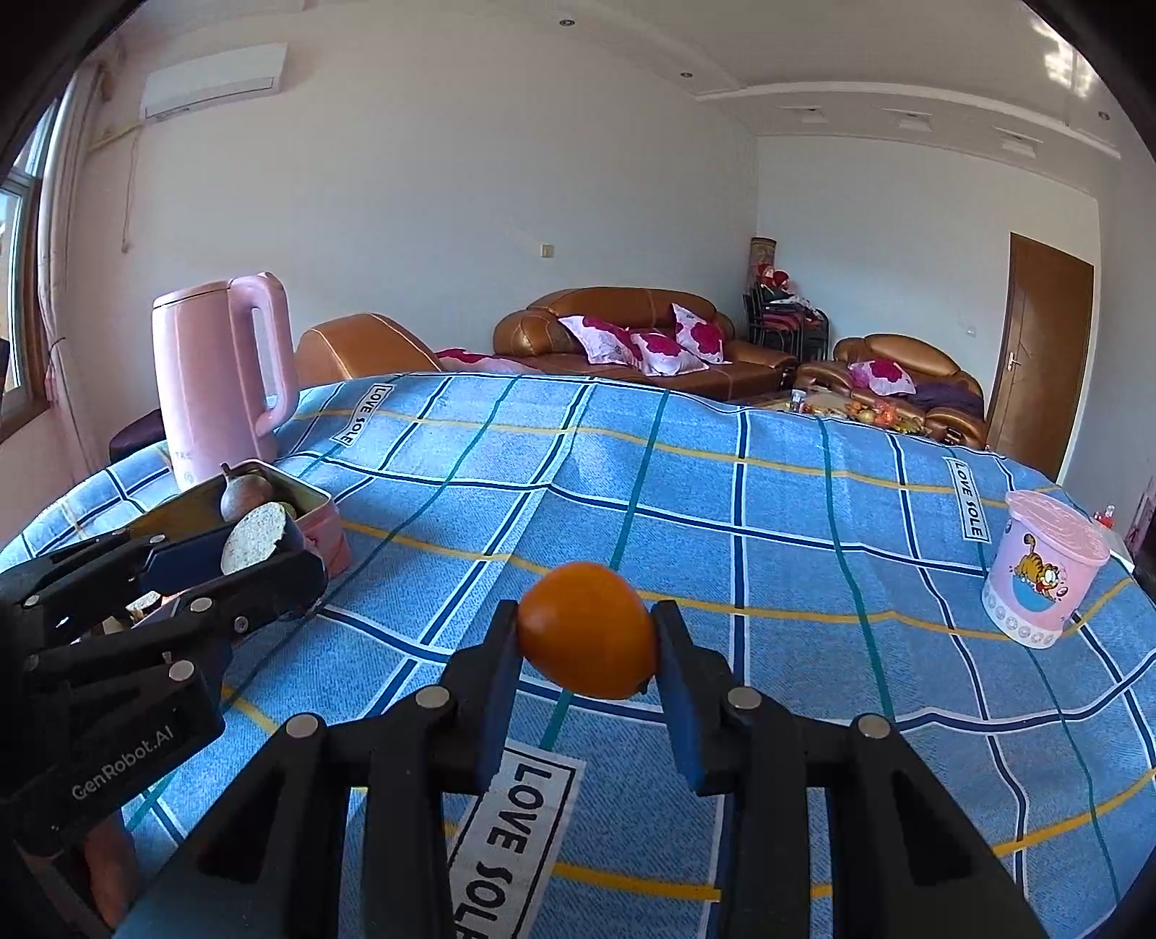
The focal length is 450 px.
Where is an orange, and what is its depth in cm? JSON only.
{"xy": [584, 624], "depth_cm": 10.4}
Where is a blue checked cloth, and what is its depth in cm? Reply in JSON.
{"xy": [808, 546], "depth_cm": 28.6}
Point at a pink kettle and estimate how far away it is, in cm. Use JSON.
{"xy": [210, 383], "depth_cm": 31.5}
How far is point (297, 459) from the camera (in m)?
0.388
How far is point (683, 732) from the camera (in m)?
0.076
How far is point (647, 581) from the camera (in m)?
0.259
